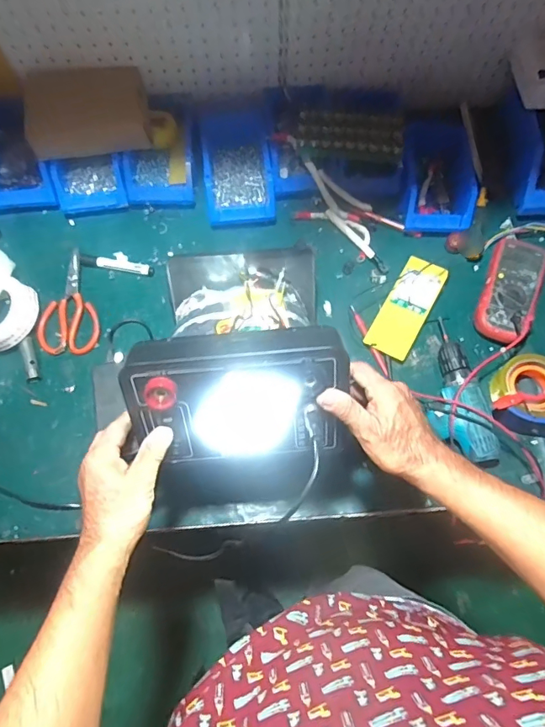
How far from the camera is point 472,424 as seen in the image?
68.0 cm

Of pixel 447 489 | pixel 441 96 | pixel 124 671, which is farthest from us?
pixel 124 671

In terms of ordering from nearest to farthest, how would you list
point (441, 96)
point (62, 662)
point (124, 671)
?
1. point (62, 662)
2. point (441, 96)
3. point (124, 671)

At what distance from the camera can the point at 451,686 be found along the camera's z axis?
0.266 meters

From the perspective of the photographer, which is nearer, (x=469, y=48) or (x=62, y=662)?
(x=62, y=662)

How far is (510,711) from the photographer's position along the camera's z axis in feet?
0.743

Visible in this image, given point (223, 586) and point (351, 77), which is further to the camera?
point (351, 77)

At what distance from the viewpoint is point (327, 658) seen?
12.91 inches

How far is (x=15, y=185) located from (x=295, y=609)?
0.848 metres

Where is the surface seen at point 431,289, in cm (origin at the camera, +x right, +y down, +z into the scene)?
(26.2, -12.2, 77.2)

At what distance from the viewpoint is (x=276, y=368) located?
46.0 cm

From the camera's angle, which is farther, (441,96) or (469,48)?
(441,96)

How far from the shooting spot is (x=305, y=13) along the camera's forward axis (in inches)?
28.05

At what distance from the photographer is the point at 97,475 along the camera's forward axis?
0.440m

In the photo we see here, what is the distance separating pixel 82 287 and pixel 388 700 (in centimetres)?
72.2

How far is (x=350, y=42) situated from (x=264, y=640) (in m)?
0.848

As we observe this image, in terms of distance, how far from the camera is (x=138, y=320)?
0.779 metres

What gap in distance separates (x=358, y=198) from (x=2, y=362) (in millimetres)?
676

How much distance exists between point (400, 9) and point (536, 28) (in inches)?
8.98

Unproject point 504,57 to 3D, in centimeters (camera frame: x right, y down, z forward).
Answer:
(39.6, -52.3, 79.8)

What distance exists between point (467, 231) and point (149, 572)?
1.179 m

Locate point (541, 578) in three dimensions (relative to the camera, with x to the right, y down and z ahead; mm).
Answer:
(220, 176, 382)

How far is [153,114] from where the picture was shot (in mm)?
814
